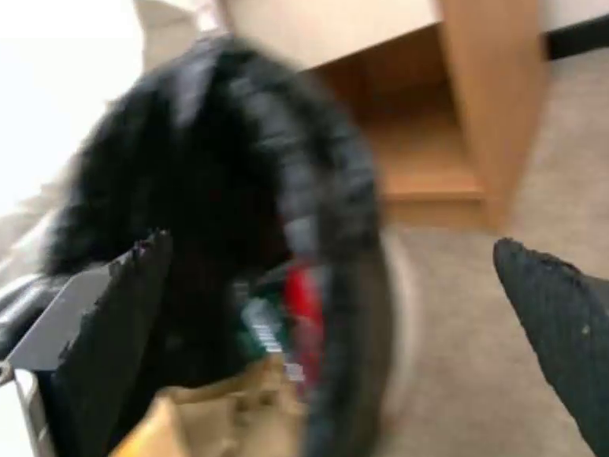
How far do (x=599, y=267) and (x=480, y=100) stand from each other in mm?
229

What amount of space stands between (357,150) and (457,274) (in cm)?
43.7

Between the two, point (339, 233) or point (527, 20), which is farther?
point (527, 20)

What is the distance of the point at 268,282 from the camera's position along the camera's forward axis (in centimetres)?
41.1

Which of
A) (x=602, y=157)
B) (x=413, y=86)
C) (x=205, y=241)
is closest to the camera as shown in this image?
(x=205, y=241)

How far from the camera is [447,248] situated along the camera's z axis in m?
0.653

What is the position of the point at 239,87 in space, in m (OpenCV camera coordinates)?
(-0.039, -0.064, 0.233)

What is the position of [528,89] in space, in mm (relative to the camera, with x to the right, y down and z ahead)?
(401, -187, 700)

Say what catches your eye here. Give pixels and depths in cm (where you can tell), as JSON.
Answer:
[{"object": "scrap", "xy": [226, 443], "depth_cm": 28.1}, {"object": "bin", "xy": [235, 160]}]

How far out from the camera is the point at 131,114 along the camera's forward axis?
0.272 m

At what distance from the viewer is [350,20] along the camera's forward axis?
55.4 cm

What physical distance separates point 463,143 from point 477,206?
0.339 ft

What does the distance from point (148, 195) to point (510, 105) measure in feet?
1.956

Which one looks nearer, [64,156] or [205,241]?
[205,241]

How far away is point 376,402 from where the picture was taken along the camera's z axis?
0.722 ft

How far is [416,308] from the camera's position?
613mm

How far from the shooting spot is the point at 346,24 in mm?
564

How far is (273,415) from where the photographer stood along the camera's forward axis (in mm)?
320
